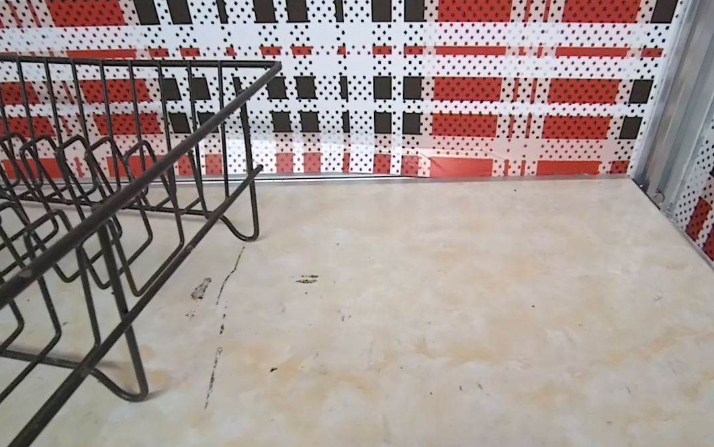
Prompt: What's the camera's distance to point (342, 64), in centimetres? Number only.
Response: 46.7

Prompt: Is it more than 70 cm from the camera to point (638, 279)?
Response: No

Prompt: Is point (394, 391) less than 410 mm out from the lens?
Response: Yes

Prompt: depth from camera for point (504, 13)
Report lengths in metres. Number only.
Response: 0.426

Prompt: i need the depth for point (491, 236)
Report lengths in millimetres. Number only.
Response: 364

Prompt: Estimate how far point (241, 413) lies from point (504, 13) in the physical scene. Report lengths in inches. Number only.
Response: 15.2

